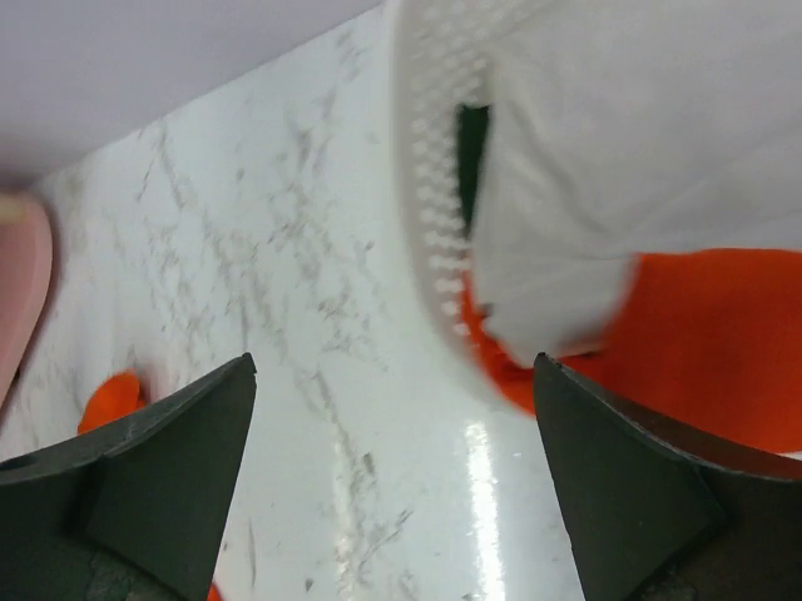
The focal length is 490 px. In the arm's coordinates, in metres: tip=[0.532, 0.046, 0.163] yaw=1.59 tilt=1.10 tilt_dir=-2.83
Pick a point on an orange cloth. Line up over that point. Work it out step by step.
Orange cloth: at (703, 338)
Spot straight below the gripper: (464, 371)
Error right in the picture ≈ 0.082 m
Error up in the picture ≈ 0.007 m
Picture right, in the arm's axes = (cos(yaw), sin(yaw)) = (cos(1.59), sin(1.59)) = (-0.019, 1.000)
Picture up, in the arm's axes = (-sin(yaw), cos(yaw)) = (-1.000, -0.019)
Move = error right × picture right + error up × picture up = 0.082 × (-0.019, 1.000) + 0.007 × (-1.000, -0.019) = (-0.009, 0.082) m
New position = tip + move = (0.532, 0.046) + (-0.009, 0.082) = (0.523, 0.128) m
Length of the move = √((-0.009)² + 0.082²) = 0.082 m
Already lined up (within 0.02 m)? 0.082 ≥ 0.02, so no
